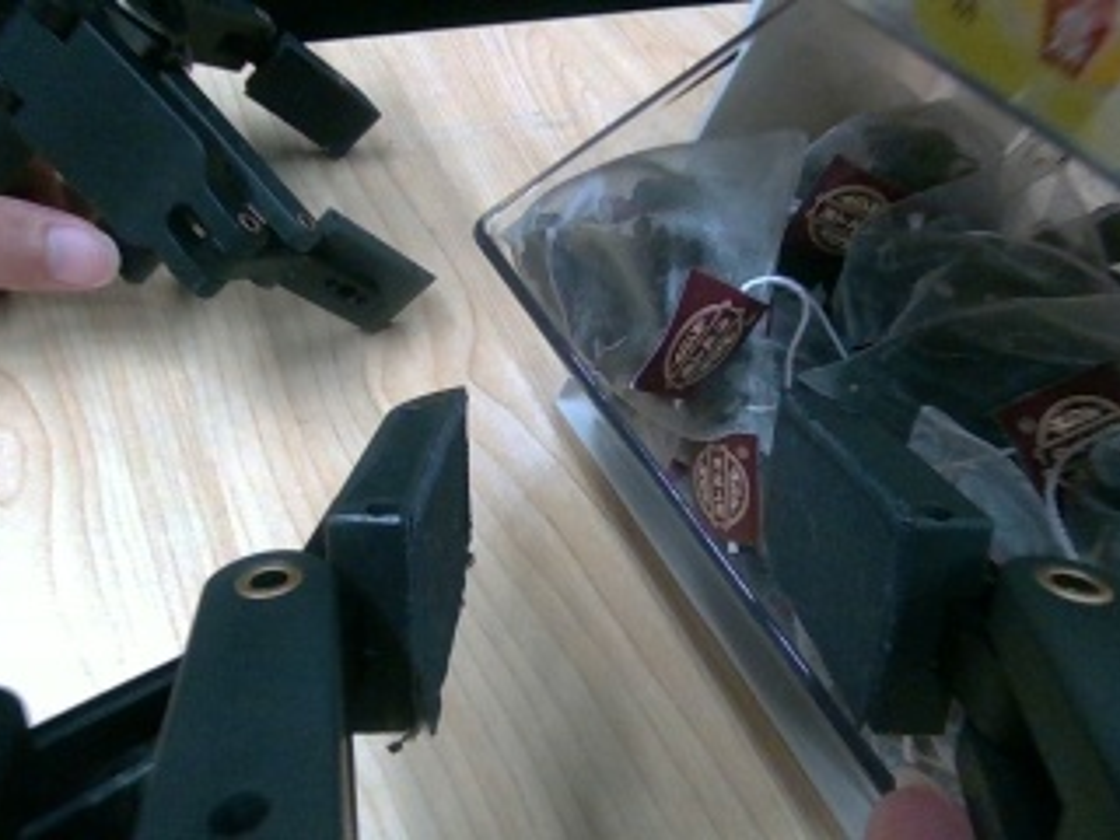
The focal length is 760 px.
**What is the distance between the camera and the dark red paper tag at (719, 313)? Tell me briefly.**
The camera sees the dark red paper tag at (719, 313) at a depth of 13.4 cm.

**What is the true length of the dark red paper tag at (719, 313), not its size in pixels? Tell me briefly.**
End to end, the dark red paper tag at (719, 313) spans about 2.2 cm.

